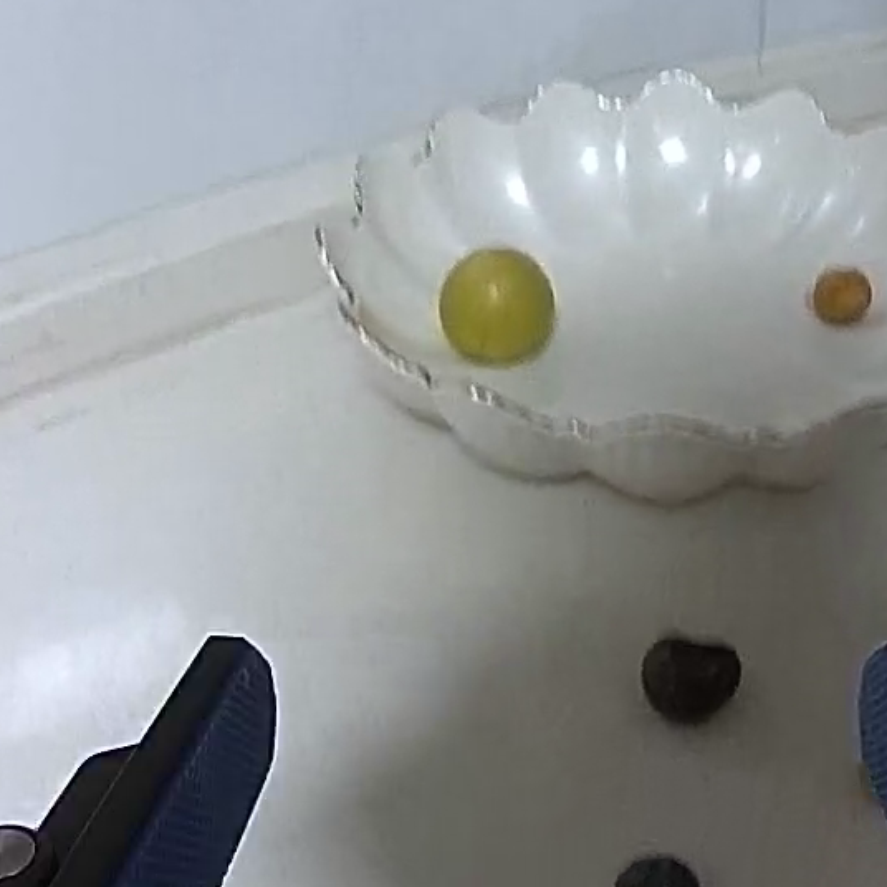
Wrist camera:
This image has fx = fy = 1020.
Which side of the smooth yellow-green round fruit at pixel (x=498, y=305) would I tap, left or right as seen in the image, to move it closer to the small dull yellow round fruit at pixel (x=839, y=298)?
Left.
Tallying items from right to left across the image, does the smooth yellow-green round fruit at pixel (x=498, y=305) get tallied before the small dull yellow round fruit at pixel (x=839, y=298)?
No.
